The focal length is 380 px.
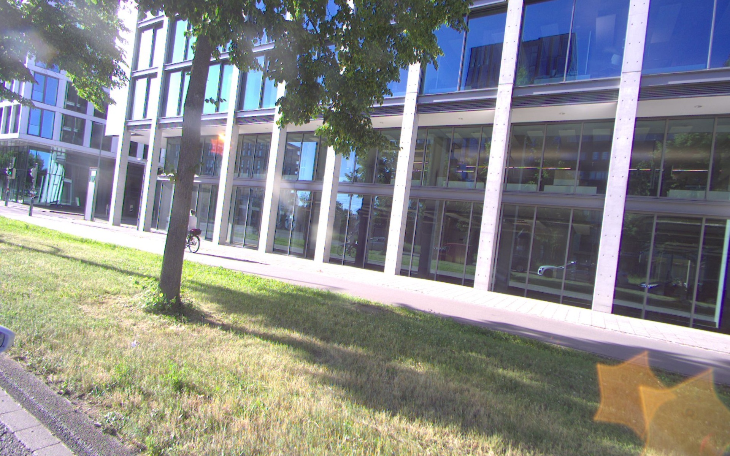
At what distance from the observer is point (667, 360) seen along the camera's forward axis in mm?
6832

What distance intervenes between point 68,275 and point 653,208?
16.3 m

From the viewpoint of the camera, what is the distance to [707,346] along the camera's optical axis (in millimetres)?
8481

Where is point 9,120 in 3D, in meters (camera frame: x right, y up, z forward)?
(-37.28, 11.81, 39.20)

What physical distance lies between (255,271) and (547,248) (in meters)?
10.8

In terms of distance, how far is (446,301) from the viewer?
413 inches

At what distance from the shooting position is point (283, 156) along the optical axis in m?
19.6

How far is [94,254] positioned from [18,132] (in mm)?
40546

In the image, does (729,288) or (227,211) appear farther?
(227,211)

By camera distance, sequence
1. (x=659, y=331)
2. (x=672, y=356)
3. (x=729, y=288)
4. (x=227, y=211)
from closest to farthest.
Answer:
(x=672, y=356), (x=659, y=331), (x=729, y=288), (x=227, y=211)

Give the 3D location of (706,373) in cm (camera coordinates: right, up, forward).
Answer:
(571, -219, 629)

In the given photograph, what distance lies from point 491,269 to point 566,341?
634 centimetres

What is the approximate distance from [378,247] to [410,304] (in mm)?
26609

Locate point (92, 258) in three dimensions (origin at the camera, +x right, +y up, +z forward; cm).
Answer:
(-682, -48, 933)

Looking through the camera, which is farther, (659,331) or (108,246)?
(108,246)

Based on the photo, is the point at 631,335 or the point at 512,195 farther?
the point at 512,195

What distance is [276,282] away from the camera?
10.3 metres

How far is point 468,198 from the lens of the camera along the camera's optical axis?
52.0ft

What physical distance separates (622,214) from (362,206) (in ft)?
39.8

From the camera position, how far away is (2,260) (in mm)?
7594

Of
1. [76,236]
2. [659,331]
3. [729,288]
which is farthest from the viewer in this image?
[76,236]

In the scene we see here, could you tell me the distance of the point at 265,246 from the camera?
19319 mm

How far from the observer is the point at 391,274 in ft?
50.8
